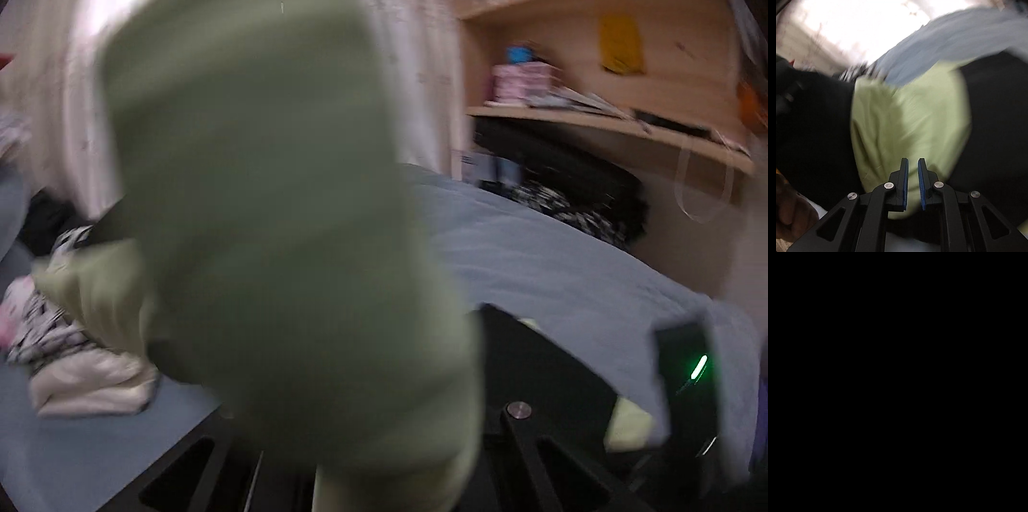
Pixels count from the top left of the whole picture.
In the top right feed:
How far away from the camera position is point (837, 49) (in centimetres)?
137.6

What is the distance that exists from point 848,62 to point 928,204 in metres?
2.046

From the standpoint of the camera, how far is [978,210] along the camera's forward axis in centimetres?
4.1

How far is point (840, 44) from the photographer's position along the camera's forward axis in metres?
1.318

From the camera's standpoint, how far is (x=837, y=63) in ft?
5.090

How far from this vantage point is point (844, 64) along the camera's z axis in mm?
1598

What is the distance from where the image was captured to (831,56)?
141.8 cm

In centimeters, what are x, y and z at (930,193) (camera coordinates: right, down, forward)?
(1.7, 4.1, 6.5)

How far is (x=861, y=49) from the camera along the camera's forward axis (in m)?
1.443

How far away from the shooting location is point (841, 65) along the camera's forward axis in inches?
63.20

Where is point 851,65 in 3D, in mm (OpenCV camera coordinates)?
(-809, -966, 1626)
